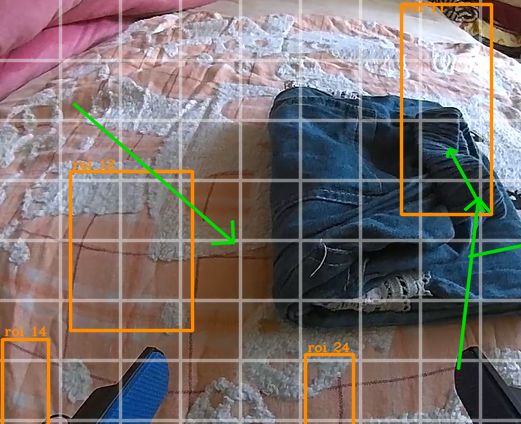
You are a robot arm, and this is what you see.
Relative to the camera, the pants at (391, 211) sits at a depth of 16.7 centimeters.
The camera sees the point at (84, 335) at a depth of 17.5 centimeters.
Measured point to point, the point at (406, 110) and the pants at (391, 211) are 12.6 centimeters apart.
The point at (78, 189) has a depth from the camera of 24.9 centimeters.
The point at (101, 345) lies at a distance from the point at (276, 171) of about 13.8 centimeters.
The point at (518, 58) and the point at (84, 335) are 190.9 centimeters apart.
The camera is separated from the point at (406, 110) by 25.2 centimeters.
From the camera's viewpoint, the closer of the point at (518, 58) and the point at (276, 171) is the point at (276, 171).
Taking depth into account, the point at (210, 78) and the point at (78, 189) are 18.9 centimeters apart.
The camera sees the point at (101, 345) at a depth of 17.3 centimeters.
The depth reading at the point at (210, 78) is 36.4 centimeters.
